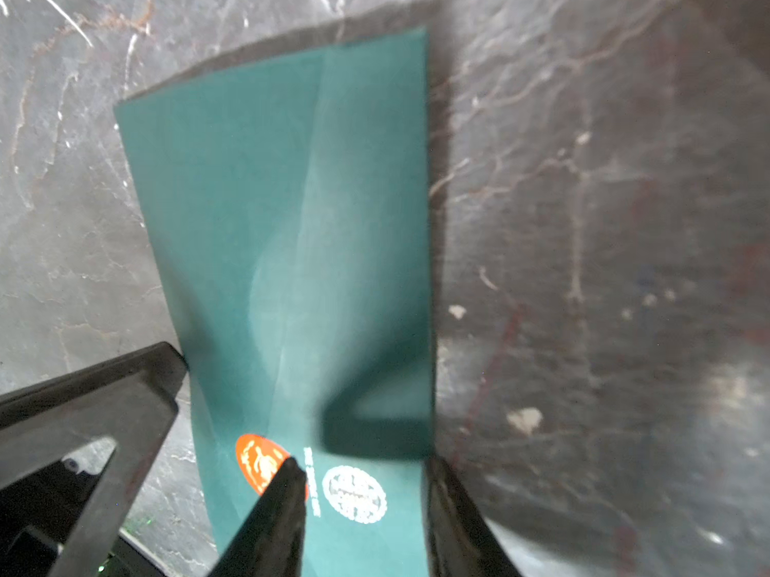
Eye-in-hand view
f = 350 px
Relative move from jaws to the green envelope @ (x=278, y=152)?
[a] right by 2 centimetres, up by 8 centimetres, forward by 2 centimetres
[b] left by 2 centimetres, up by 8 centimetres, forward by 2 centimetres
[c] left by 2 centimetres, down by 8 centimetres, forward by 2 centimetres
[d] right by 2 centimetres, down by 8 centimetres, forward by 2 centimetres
[b] left by 2 centimetres, up by 8 centimetres, forward by 2 centimetres
